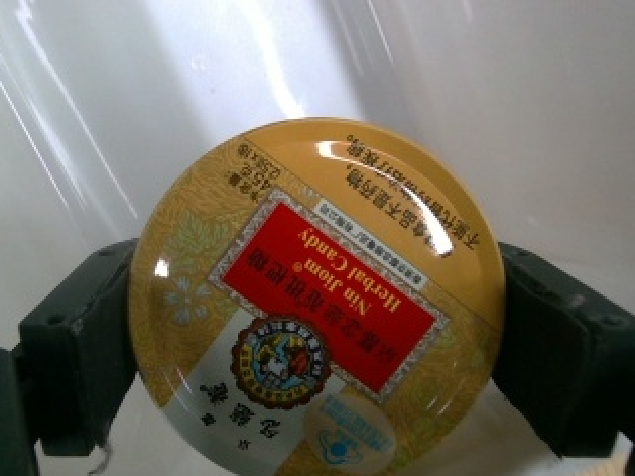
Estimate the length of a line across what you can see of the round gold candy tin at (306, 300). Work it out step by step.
Actual span ≈ 6.7 cm
Edge pixels: (130, 300), (502, 300)
Apparent span = 502 - 130 = 372 px
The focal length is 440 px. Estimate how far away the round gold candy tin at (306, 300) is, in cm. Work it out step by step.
Depth = focal length · actual span / apparent span = 440 · 6.7 / 372 = 7.9 cm
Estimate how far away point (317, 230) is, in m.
0.075
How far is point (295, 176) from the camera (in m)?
0.075
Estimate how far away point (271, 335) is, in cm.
7.8
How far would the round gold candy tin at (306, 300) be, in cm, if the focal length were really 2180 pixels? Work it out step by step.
Depth = focal length · actual span / apparent span = 2180 · 6.7 / 372 = 39.3 cm
